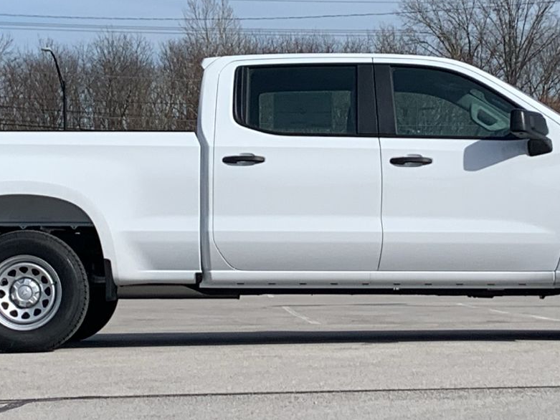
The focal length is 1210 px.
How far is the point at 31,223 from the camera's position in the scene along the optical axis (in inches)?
360

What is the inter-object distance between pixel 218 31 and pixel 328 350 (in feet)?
159

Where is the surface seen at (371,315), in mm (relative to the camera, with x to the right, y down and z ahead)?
(1242, 1441, 16494)

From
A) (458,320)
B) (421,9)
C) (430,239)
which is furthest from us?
(421,9)

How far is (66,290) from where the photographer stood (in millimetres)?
8871

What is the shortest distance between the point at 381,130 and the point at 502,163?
0.92m

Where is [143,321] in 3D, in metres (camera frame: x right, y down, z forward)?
(-1.74, 1.42, 15.55)

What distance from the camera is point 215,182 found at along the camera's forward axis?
8802 millimetres

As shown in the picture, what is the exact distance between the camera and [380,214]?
8778mm

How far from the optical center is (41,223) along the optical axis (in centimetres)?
914

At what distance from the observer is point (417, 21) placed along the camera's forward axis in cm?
5485

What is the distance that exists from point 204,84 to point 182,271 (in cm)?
144

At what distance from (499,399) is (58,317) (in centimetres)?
371

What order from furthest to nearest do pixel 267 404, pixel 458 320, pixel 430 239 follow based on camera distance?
pixel 458 320 → pixel 430 239 → pixel 267 404

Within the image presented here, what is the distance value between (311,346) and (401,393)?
2.57m

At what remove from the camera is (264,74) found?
29.9ft

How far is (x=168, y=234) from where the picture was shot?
886 centimetres

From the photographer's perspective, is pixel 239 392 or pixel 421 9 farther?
pixel 421 9

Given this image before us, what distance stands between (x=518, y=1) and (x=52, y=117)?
23.2 meters

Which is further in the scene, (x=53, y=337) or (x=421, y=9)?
(x=421, y=9)

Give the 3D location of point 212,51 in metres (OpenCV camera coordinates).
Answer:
(-3.06, -7.19, 55.03)

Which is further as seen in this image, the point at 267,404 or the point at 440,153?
the point at 440,153

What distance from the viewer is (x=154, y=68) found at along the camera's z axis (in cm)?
5921
